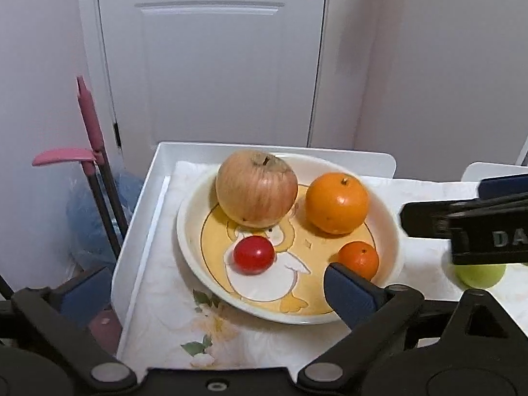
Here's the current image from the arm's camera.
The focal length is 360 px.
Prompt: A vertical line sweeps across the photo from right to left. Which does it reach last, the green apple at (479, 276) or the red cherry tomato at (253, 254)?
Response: the red cherry tomato

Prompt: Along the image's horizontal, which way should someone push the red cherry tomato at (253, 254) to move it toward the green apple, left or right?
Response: right

